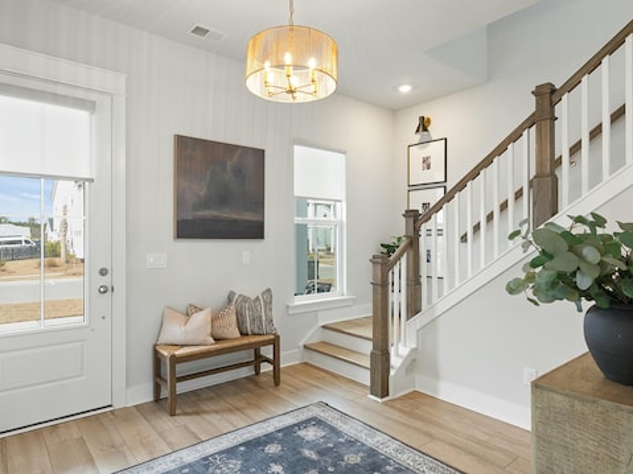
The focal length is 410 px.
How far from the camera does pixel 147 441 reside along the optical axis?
2551mm

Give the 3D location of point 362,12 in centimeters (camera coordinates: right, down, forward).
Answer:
(33, -163, 297)

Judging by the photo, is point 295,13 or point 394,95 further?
point 394,95

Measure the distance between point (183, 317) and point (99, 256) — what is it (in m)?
0.80

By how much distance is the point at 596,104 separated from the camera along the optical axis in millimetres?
3696

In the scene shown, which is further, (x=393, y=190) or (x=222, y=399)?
(x=393, y=190)

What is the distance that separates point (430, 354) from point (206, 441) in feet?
6.15

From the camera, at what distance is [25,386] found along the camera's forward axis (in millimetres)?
2649

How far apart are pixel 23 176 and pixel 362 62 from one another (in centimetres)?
294

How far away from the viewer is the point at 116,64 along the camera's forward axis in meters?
3.05

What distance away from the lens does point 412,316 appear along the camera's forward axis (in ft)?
11.5

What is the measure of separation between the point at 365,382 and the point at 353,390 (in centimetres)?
18

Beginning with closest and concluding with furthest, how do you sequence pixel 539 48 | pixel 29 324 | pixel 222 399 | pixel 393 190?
pixel 29 324, pixel 222 399, pixel 539 48, pixel 393 190

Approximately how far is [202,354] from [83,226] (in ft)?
4.27

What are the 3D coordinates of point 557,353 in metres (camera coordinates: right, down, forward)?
(1.56, 0.76, 2.73)

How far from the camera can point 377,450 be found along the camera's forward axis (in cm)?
250

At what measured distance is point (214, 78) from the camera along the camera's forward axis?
360 centimetres

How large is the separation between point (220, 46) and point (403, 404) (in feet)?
10.9

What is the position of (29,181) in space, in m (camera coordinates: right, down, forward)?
(-1.97, -0.38, 2.69)

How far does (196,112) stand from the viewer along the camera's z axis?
11.4 ft

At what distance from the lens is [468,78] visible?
4.28 m

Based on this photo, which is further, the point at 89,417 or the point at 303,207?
the point at 303,207

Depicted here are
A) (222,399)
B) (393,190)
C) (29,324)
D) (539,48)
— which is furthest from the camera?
(393,190)
